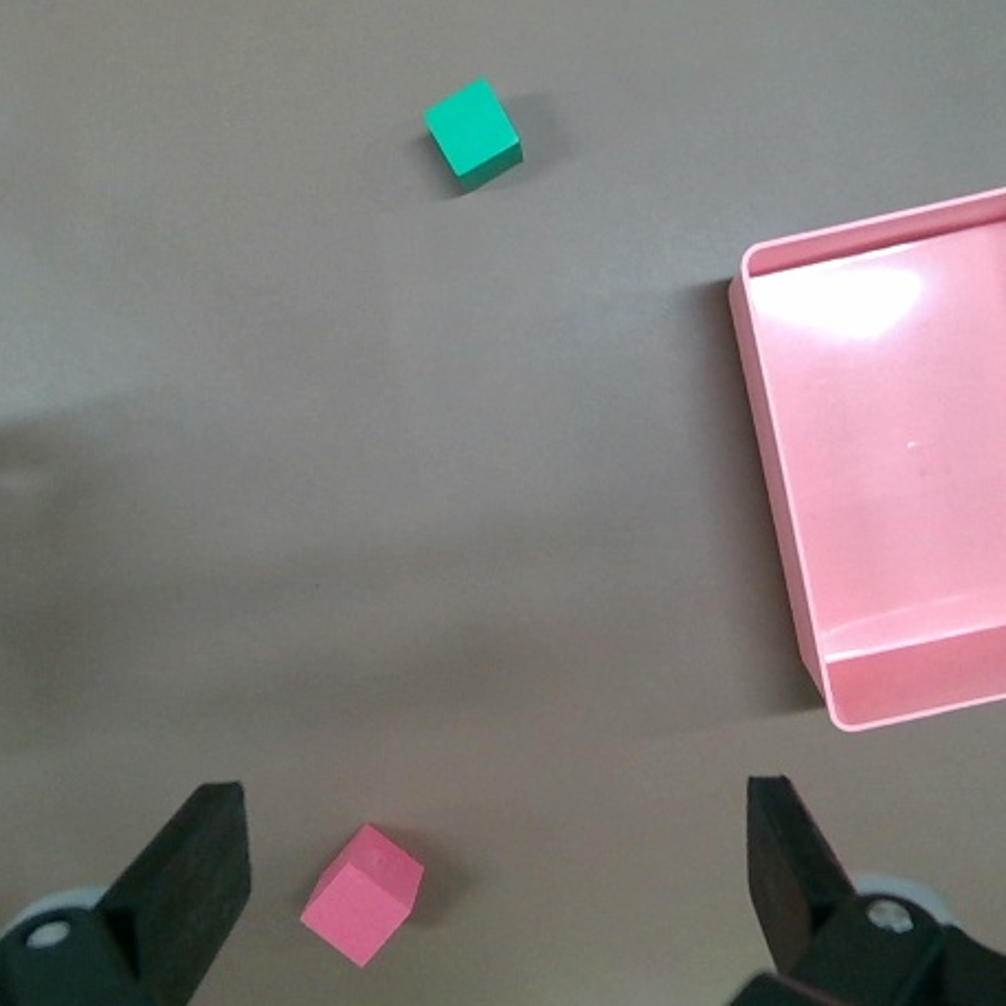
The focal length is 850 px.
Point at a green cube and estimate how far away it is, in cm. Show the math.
Location: (477, 139)
Opposite edges: (442, 153), (507, 116)
Size in pixels = sqrt((507 - 442)^2 + (153 - 116)^2) = 75 px
True size ≈ 5.0 cm
Distance from the camera = focal length * true size / size in pixels = 850 * 5.0 / 75 = 56.7 cm
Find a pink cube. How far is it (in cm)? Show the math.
Location: (365, 890)
Opposite edges: (330, 868), (400, 924)
Size in pixels = sqrt((400 - 330)^2 + (924 - 868)^2) = 90 px
True size ≈ 6.6 cm
Distance from the camera = focal length * true size / size in pixels = 850 * 6.6 / 90 = 62.3 cm
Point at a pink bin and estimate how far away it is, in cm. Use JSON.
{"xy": [952, 378], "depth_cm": 62.5}
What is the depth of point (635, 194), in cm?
61.4
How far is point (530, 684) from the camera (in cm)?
65.7
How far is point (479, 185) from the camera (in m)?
0.61
